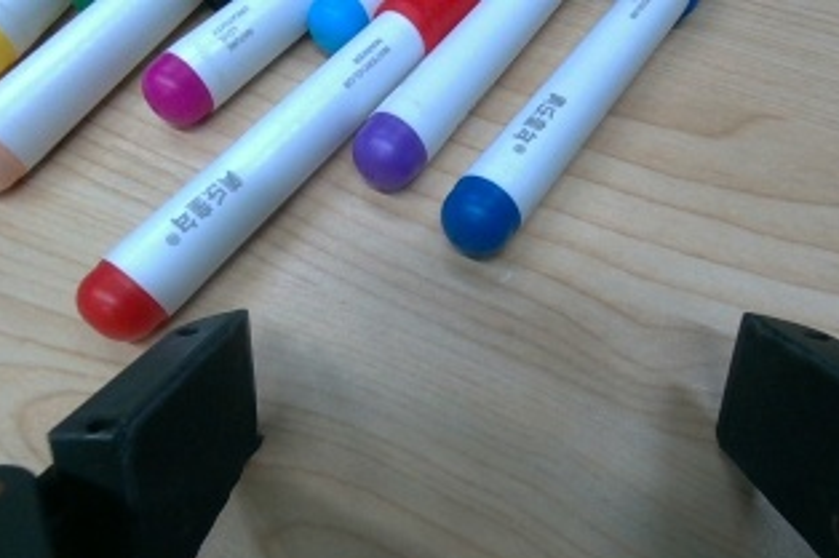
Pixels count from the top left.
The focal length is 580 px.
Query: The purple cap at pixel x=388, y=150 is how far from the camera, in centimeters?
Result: 11.5 cm.
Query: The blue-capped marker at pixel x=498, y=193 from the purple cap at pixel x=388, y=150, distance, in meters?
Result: 0.025 m.
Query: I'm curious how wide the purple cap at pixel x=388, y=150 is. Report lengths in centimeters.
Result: 1.4 cm.
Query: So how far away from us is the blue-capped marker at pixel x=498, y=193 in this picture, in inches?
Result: 4.2 in.
